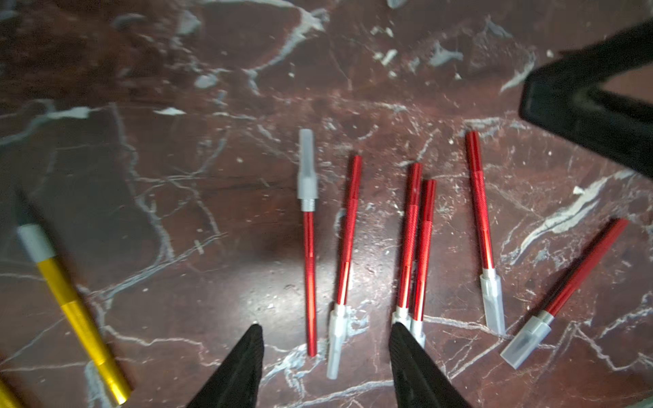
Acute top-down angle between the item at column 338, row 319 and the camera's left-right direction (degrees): 85
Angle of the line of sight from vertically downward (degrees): 10
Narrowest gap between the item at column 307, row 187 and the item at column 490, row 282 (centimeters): 11
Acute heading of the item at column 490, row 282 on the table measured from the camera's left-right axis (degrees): 79
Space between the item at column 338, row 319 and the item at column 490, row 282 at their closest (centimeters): 8
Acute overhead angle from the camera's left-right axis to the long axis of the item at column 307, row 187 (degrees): 89
